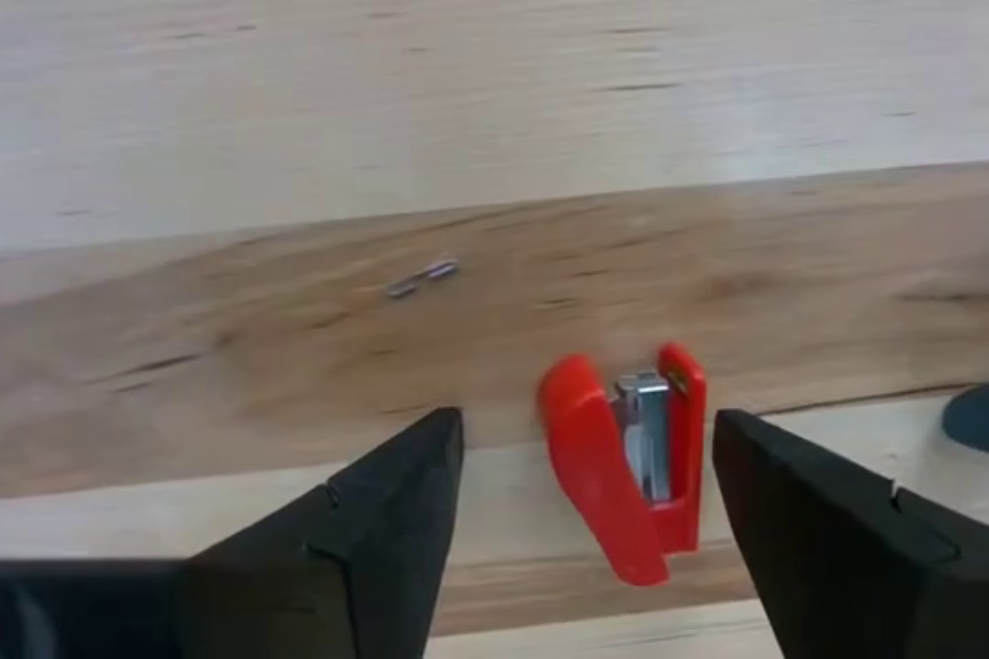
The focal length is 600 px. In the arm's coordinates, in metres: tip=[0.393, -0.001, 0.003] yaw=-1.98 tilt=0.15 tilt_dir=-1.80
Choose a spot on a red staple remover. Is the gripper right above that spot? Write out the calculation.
Red staple remover: at (629, 456)
Where the gripper would land: (586, 438)
Offset right in the image ≈ 0.003 m
Offset up in the image ≈ 0.005 m, ignoring height (the point only appears below the landing spot because of the viewpoint)
Image right, in the arm's axes = (cos(yaw), sin(yaw)) = (cos(-1.98), sin(-1.98)) = (-0.398, -0.917)
Image up, in the arm's axes = (-sin(yaw), cos(yaw)) = (0.917, -0.398)
Move = offset right · image right + offset up · image up = 0.003 · (-0.398, -0.917) + 0.005 · (0.917, -0.398) = (0.003, -0.005) m
New position = tip + move = (0.393, -0.001) + (0.003, -0.005) = (0.396, -0.006) m
Distance to move = √(0.003² + (-0.005)²) = 0.006 m
Lined up (within 0.02 m)? 0.006 < 0.02, so yes
